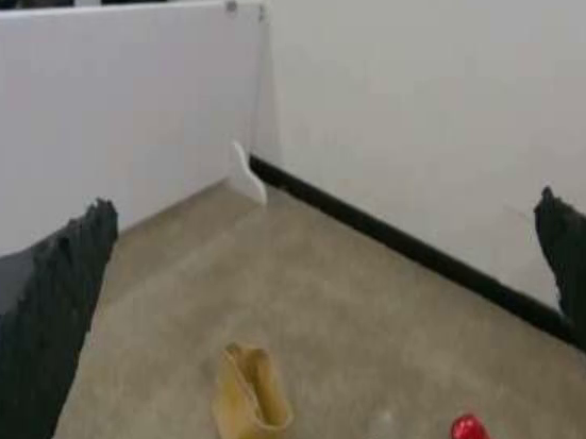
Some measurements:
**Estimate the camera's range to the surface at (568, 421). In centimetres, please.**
106.4

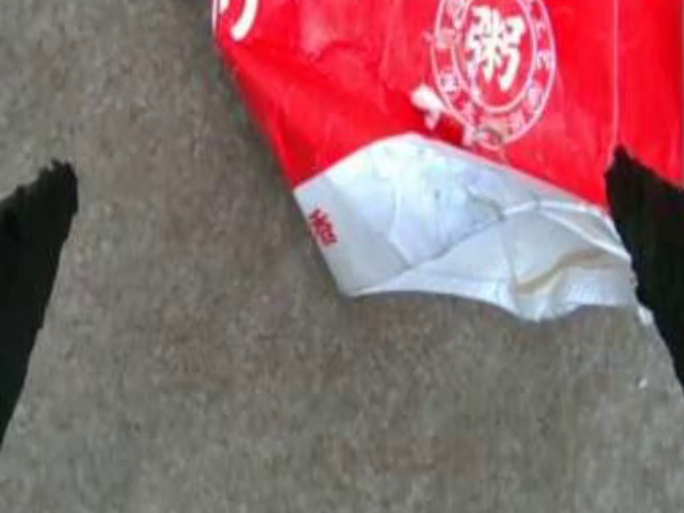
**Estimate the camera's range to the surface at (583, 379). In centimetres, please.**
24.9

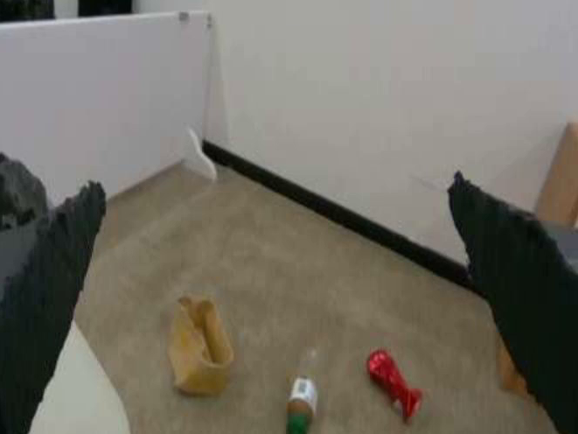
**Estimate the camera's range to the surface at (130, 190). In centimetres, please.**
131.1

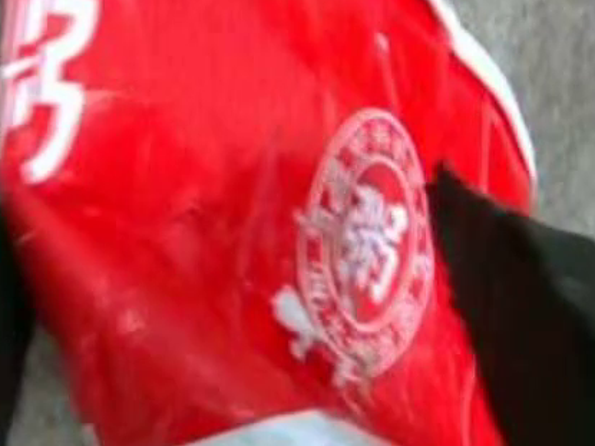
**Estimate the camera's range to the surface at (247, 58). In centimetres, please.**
13.4

